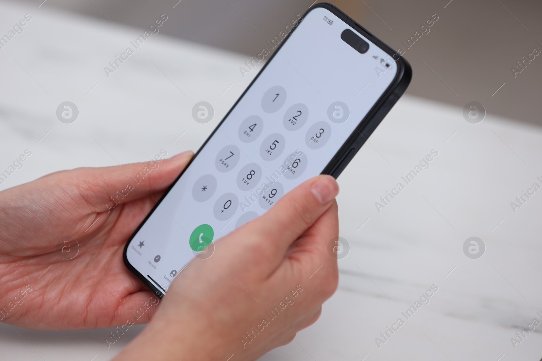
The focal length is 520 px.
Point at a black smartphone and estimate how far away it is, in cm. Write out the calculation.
Position in the image: (272, 139)
Edges: (136, 274), (379, 40)
Span in pixels = √((379 − 136)² + (274 − 40)²) = 337 px
Real span ≈ 15.0 cm
Depth = focal length × real span / span in pixels = 520 × 15.0 / 337 = 23.1 cm
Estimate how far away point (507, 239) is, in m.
0.274
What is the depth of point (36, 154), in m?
0.283
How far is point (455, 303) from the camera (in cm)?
25.3
